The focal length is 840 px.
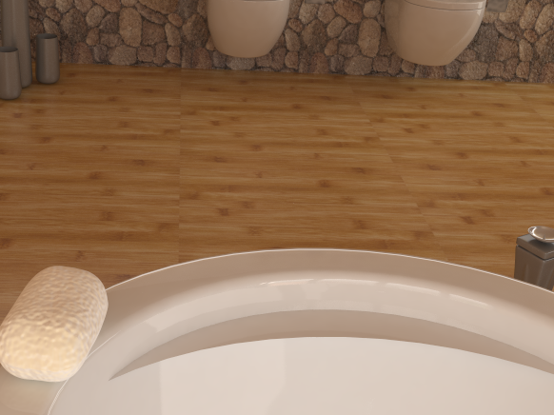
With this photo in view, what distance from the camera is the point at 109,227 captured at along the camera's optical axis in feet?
8.74

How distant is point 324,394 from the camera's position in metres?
1.22

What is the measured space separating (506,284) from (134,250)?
61.2 inches

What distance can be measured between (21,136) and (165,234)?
0.97 metres

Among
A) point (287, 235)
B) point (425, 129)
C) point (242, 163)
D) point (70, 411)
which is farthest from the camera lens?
point (425, 129)

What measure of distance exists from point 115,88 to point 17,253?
5.11 ft

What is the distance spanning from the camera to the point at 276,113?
147 inches

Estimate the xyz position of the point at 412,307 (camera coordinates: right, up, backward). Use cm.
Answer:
(18, -14, -117)

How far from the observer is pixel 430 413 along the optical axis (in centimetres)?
121

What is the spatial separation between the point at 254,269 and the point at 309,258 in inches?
3.4

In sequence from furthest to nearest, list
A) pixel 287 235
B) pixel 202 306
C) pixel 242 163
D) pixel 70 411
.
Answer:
pixel 242 163 > pixel 287 235 > pixel 202 306 > pixel 70 411

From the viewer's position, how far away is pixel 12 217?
2.66m

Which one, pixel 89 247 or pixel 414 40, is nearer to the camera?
pixel 89 247

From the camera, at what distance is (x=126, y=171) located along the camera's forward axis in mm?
3050

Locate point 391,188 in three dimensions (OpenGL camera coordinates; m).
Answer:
(0.42, 0.07, -3.11)

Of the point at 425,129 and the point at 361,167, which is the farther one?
the point at 425,129

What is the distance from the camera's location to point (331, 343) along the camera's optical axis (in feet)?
3.91

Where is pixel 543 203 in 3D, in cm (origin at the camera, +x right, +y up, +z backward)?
(95, 2, -311)

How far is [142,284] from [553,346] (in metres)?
0.53

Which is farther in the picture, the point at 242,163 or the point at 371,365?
the point at 242,163

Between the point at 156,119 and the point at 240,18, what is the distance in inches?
22.6

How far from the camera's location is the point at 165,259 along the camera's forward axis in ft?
8.25

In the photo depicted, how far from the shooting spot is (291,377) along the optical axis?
3.93 ft
